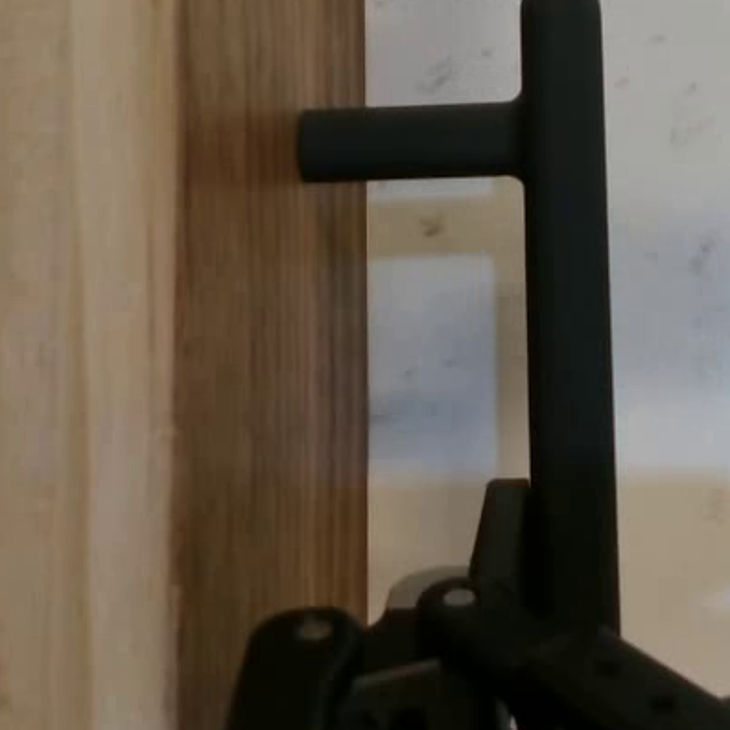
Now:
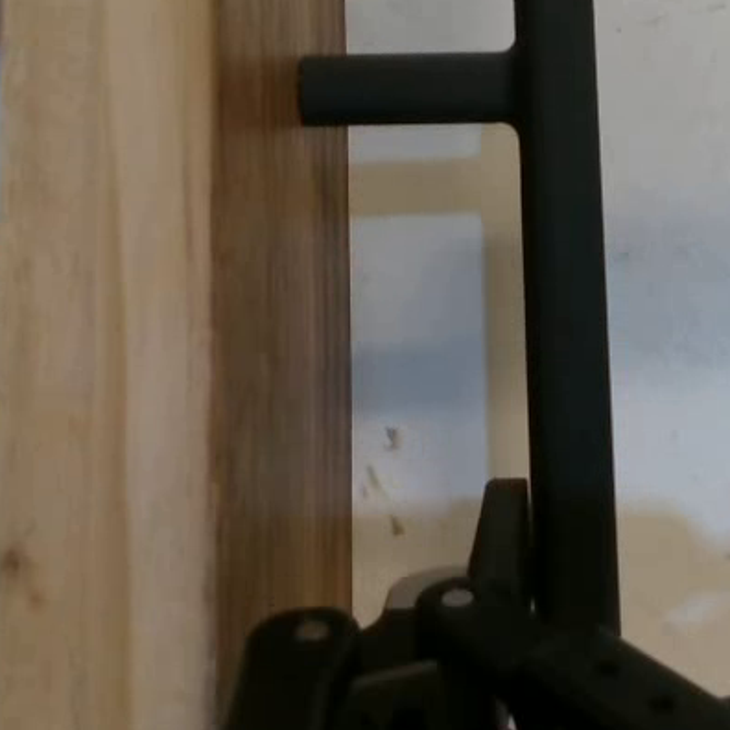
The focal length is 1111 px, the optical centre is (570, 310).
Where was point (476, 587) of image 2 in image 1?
on the gripper
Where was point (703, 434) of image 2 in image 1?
out of view
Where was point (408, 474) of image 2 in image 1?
out of view
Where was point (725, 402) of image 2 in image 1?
out of view
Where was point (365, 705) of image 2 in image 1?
on the gripper
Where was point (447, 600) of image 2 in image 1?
on the gripper
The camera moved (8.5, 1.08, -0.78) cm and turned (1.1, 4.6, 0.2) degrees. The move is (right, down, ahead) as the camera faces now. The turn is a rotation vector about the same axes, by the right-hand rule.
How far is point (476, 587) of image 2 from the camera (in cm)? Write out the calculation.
Same point in image 1: it moves with the camera, so can't triangulate
Estimated depth ≈ 13.0 cm
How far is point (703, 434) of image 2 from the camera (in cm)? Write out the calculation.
Same point in image 1: out of view, so can't triangulate
Estimated depth ≈ 26.6 cm
